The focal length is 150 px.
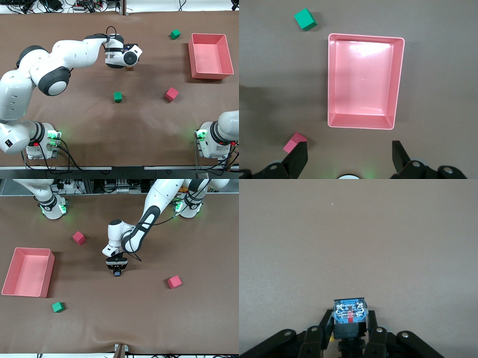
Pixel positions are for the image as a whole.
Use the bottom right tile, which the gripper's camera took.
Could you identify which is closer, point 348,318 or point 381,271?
point 348,318

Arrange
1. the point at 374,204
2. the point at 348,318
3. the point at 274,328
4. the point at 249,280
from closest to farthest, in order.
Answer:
the point at 348,318 < the point at 274,328 < the point at 249,280 < the point at 374,204

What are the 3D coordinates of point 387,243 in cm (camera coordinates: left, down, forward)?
(-4.1, -4.0, 21.4)

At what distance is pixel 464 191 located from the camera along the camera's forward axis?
0.256 m

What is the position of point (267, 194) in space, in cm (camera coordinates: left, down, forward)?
(15.6, -12.9, 24.4)

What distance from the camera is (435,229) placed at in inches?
8.86

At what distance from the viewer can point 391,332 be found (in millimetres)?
127

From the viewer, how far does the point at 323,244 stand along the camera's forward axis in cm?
21.1

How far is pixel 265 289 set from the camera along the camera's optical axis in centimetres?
18.6

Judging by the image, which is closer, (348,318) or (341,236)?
(348,318)

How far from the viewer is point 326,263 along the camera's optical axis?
0.201m

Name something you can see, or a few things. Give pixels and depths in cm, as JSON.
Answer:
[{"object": "button", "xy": [350, 313], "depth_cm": 14.2}]

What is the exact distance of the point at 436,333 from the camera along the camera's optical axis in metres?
0.172

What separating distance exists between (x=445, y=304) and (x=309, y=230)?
21.6 centimetres

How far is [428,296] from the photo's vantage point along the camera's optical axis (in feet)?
0.615

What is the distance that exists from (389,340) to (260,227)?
0.239 metres

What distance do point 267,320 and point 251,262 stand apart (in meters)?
0.086

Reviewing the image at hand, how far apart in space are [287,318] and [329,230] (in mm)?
135
